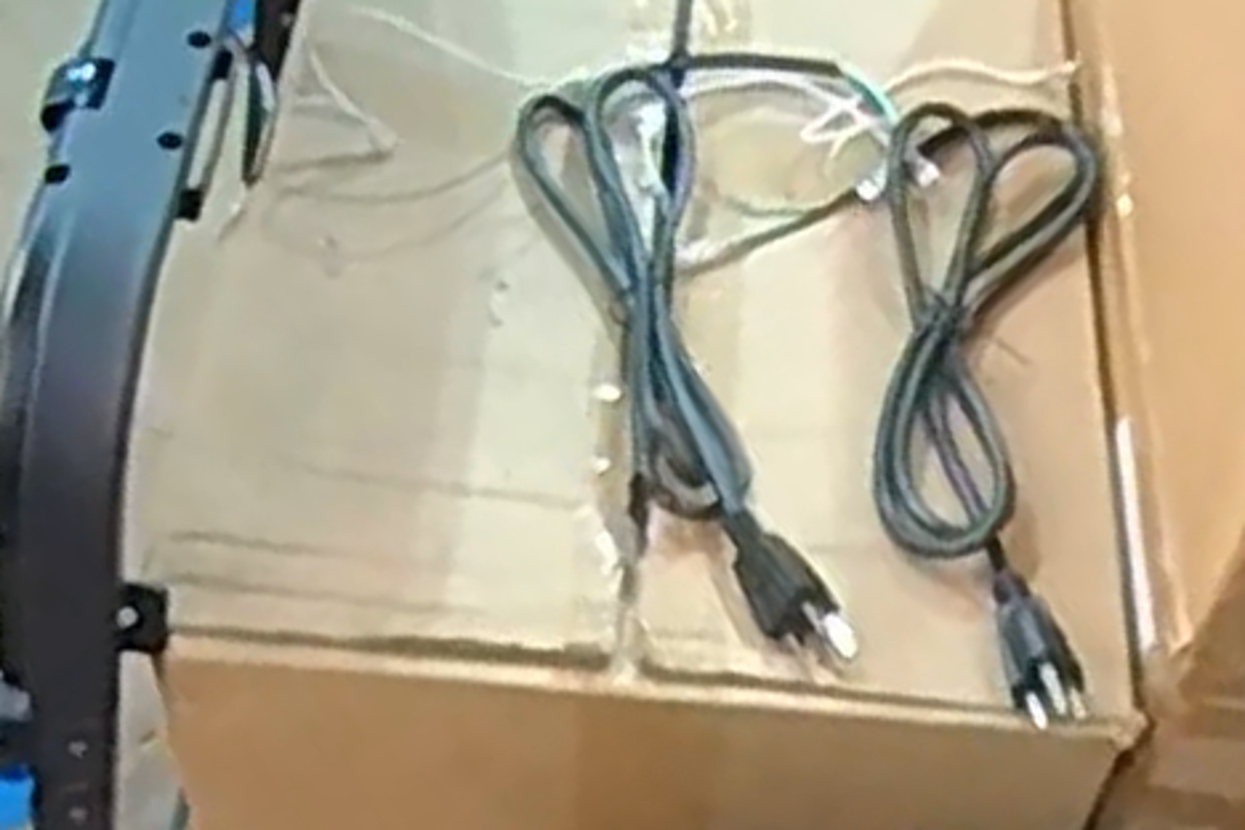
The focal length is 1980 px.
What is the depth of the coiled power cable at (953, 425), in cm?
74.5
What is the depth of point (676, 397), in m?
0.747
